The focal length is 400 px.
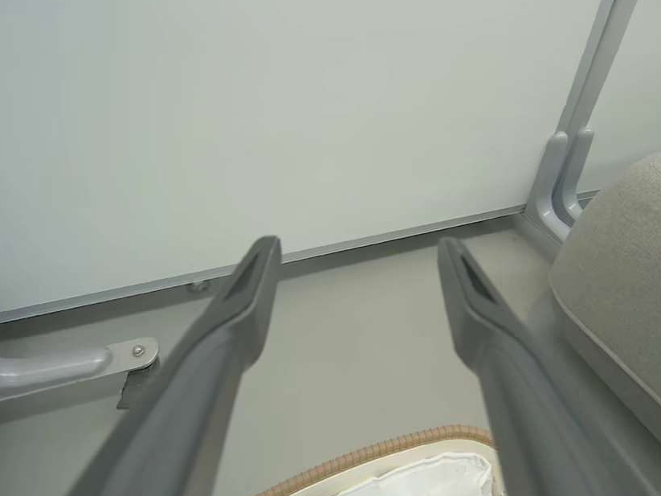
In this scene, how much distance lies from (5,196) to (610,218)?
27.98 inches

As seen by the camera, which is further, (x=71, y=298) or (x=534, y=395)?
(x=71, y=298)

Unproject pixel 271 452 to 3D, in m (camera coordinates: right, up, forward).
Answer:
(-0.071, -0.251, 0.496)

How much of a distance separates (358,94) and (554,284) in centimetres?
38.0

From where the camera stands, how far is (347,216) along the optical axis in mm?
644

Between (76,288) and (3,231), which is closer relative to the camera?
(3,231)

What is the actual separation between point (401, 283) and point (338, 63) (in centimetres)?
39.5

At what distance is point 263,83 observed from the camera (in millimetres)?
468

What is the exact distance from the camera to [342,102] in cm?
51.5

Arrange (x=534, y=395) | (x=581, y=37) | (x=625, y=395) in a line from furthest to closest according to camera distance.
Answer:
1. (x=581, y=37)
2. (x=625, y=395)
3. (x=534, y=395)

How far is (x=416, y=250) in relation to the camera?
0.781 metres

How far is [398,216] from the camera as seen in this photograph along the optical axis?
68.1 cm

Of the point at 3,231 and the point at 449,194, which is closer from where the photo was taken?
the point at 3,231

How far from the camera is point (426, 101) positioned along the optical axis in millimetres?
553

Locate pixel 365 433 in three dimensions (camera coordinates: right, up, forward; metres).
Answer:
(0.045, -0.238, 0.512)

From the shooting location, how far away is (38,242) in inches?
19.93

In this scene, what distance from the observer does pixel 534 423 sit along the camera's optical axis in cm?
6.2

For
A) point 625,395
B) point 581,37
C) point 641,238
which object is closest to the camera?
point 641,238

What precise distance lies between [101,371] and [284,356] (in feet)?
0.780

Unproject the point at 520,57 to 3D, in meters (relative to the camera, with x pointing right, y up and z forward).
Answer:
(0.284, 0.285, 0.556)

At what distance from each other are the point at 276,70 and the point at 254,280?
437 millimetres

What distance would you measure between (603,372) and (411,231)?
357 mm

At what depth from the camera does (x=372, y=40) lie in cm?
47.5
